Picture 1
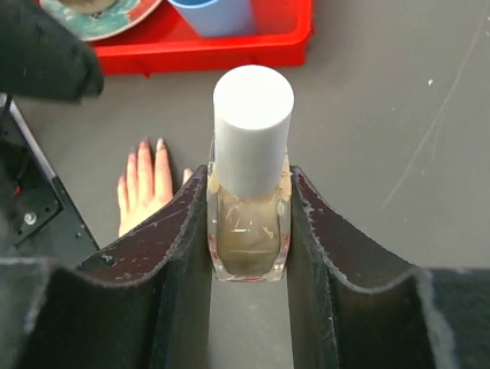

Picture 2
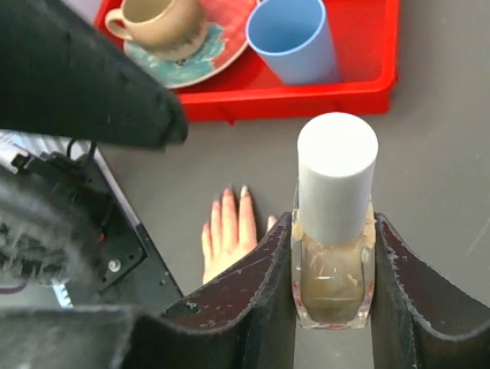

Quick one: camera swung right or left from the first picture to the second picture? left
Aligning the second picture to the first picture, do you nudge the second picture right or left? left
